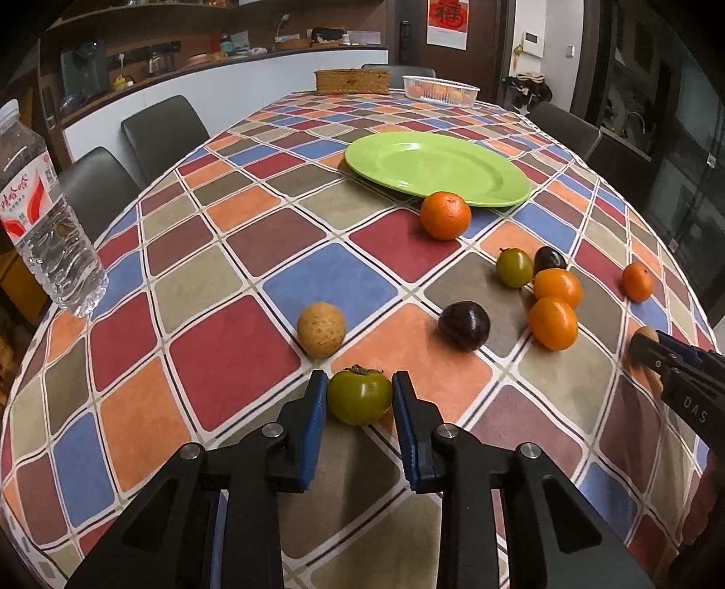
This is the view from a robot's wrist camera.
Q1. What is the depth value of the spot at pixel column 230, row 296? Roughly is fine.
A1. 18 centimetres.

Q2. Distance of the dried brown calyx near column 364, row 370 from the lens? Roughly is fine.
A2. 12 centimetres.

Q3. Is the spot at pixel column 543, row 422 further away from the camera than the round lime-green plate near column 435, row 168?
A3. No.

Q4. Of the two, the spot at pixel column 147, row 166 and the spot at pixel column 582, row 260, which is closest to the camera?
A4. The spot at pixel column 582, row 260.

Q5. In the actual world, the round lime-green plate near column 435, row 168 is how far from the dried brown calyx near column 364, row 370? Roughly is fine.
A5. 28 centimetres.

